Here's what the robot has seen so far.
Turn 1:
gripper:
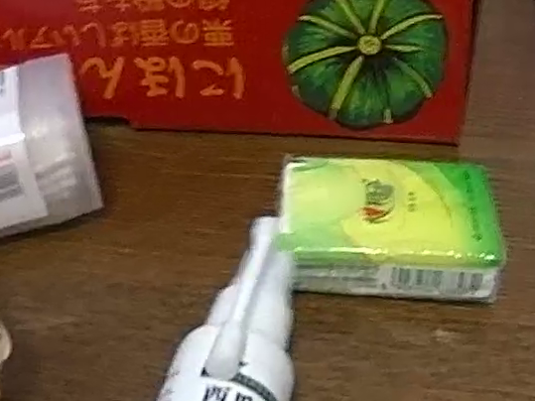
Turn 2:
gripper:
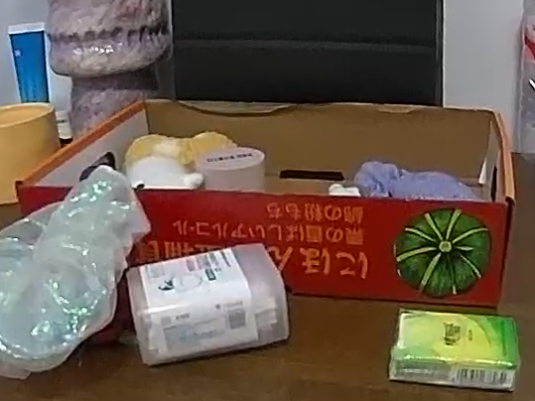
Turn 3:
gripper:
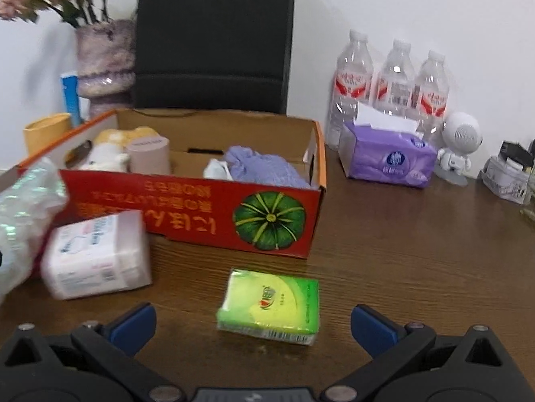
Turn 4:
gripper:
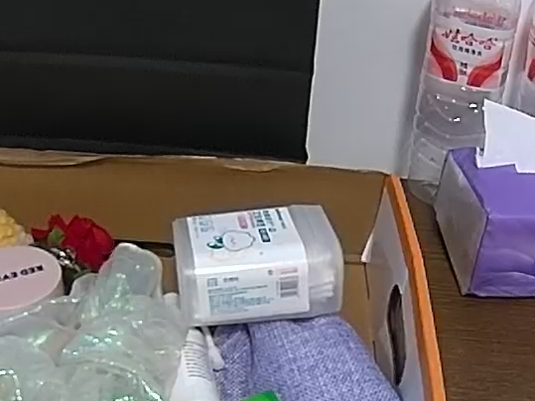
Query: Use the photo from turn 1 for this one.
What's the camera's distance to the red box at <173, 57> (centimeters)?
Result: 26.8 cm
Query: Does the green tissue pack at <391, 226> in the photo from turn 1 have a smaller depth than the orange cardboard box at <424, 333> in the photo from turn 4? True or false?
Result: true
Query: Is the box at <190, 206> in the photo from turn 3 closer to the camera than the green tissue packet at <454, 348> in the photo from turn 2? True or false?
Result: true
